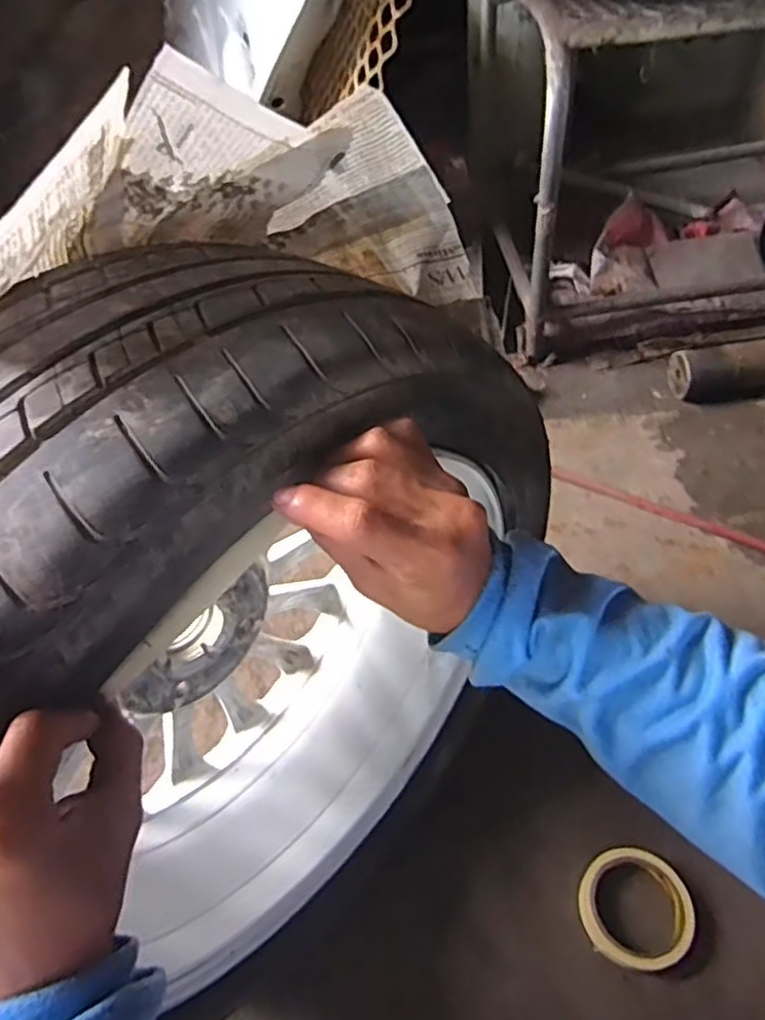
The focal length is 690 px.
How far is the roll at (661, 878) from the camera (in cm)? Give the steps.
Edges: (637, 847), (637, 971)
Real span ~ 11.8 cm
Apparent span = 971 - 847 = 124 px
Depth = focal length * real span / apparent span = 690 * 11.8 / 124 = 65.7 cm
